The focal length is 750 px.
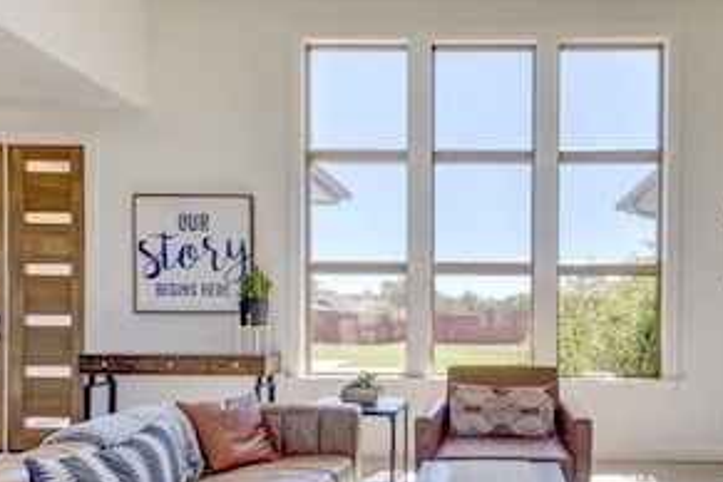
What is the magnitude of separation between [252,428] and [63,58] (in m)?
2.83

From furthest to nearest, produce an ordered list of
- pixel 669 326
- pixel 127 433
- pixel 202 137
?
pixel 202 137 → pixel 669 326 → pixel 127 433

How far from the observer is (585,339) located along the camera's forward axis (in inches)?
220

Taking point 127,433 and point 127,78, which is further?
point 127,78

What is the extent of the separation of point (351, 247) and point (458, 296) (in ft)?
3.09

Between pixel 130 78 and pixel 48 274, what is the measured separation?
1.66 meters

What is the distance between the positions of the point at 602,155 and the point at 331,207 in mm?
2192

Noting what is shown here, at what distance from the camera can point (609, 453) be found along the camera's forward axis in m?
5.35

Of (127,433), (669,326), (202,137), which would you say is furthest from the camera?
(202,137)

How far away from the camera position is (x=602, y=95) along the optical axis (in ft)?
18.9

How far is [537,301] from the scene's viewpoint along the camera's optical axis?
5657mm

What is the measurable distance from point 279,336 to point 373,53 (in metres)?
2.37

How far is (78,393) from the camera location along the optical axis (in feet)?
20.5

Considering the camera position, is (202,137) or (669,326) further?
(202,137)

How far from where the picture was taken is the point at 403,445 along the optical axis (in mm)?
5526

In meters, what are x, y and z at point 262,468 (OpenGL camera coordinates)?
(-0.45, -1.07, -3.56)

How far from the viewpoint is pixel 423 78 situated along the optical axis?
237 inches

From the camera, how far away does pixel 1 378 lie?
6.39 metres

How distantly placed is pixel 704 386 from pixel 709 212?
4.41 feet

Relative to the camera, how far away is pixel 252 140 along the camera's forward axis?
6.27 m

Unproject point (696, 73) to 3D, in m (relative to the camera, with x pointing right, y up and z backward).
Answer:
(2.57, 1.30, -5.50)

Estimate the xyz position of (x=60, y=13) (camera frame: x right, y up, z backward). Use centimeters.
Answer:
(-179, 137, -530)
